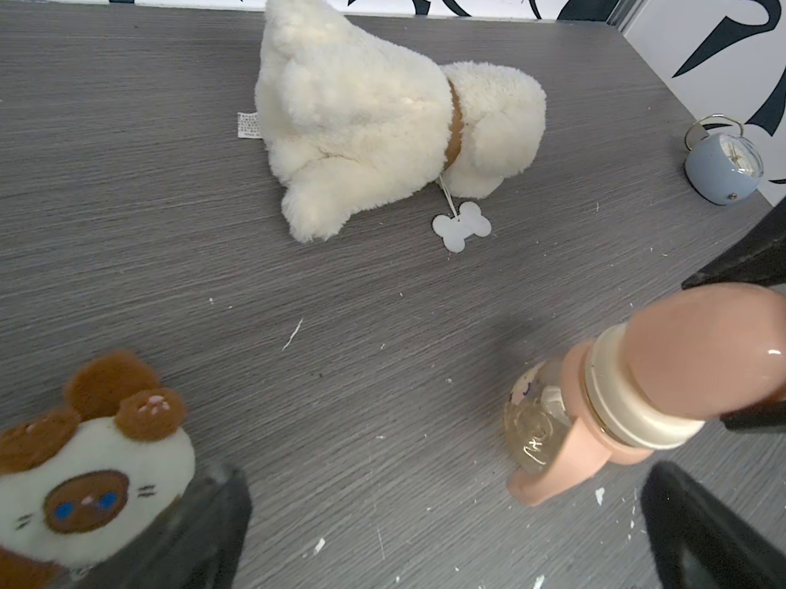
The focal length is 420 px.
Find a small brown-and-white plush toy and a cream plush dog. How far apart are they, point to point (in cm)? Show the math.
Small brown-and-white plush toy: at (90, 469), depth ≈ 18.1 cm
Cream plush dog: at (371, 118), depth ≈ 28.0 cm
Offset across the image ≈ 20.4 cm
Depth offset = 28.0 − 18.1 = 9.9 cm
Straight-line distance = √(offset across the image² + depth offset²) = √(20.4² + 9.9²) = 22.7 cm
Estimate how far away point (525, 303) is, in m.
0.359
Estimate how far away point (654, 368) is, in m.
0.182
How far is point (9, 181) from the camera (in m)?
0.269
